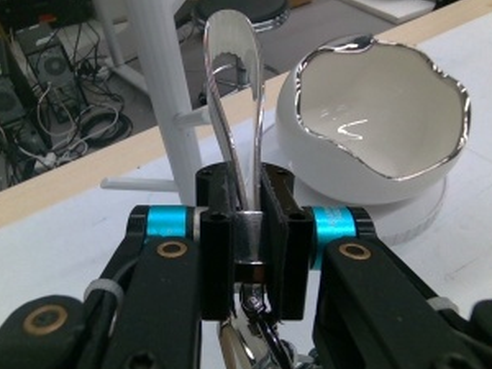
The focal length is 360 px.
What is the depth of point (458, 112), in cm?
25.3
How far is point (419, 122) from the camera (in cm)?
28.0
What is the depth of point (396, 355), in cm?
4.7
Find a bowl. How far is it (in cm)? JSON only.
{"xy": [371, 123], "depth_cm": 30.1}
